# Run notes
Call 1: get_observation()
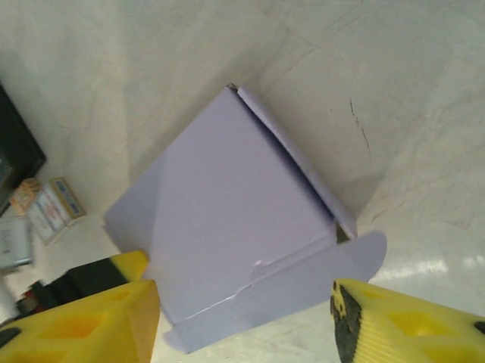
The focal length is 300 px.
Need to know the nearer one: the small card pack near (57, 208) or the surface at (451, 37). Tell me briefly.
The surface at (451, 37), it seems.
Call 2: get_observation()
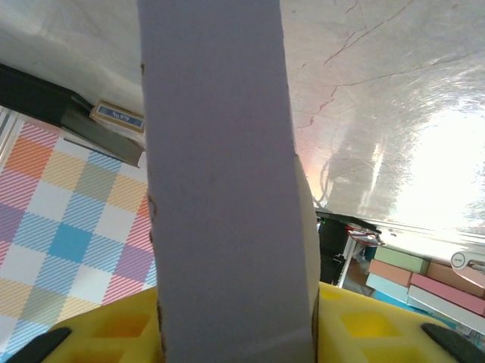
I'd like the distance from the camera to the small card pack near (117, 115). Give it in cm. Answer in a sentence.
It's roughly 31.7 cm from the lens.
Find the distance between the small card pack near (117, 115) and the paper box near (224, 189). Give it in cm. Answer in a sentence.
It comes to 29.5 cm.
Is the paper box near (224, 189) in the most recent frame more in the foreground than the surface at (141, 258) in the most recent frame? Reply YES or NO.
YES
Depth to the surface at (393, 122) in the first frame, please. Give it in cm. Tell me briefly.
Estimated at 19.9 cm.
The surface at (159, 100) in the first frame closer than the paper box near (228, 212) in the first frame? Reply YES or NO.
NO
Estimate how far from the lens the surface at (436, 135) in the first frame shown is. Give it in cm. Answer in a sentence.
It's 19.0 cm away.
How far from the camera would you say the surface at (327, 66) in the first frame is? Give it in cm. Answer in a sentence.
The camera is 20.8 cm from the surface at (327, 66) in the first frame.
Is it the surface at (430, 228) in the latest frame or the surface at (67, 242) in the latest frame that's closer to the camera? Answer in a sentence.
The surface at (430, 228) in the latest frame is closer to the camera.
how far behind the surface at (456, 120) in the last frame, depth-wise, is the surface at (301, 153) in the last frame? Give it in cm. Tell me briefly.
12.6 cm behind.
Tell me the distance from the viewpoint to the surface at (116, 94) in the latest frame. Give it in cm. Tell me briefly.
Estimated at 26.9 cm.
